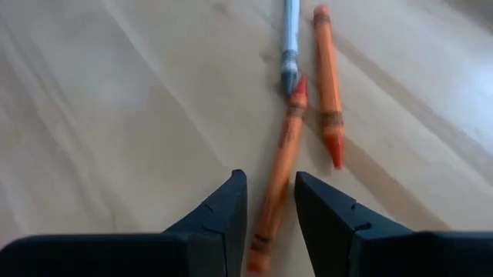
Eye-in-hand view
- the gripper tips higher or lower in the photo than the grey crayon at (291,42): lower
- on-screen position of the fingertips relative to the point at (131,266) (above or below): above
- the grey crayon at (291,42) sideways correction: 1.1 cm right
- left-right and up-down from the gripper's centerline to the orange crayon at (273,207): 0.2 cm left / 0.8 cm down
